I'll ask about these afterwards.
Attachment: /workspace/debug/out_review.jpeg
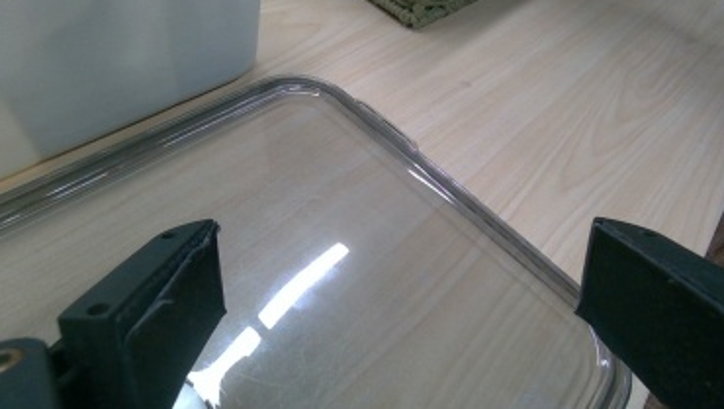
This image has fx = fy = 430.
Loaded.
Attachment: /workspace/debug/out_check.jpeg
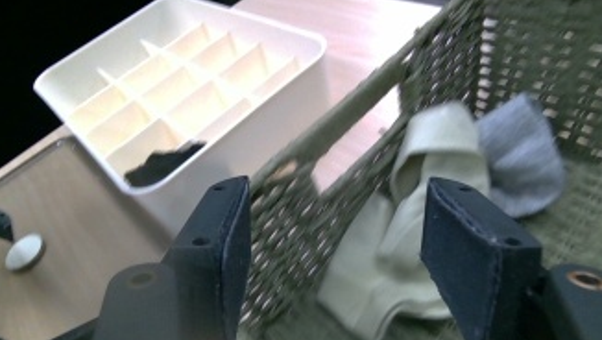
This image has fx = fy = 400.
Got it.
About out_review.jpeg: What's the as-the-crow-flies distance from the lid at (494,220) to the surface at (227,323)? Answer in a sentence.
In the real scene, the lid at (494,220) and the surface at (227,323) are separated by 11.9 centimeters, point to point.
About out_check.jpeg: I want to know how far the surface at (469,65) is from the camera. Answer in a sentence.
Judging by eye, the surface at (469,65) is 29.1 centimeters from the camera.
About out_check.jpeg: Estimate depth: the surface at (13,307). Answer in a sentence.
The range from the camera to the surface at (13,307) is 33.3 centimeters.
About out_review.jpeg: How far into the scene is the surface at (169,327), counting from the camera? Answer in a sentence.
The surface at (169,327) appears at a camera distance of 7.1 centimeters.
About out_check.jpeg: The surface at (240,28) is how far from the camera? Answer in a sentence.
The distance between the lens and the surface at (240,28) is 42.5 centimeters.
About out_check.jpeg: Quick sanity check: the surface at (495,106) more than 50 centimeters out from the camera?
No
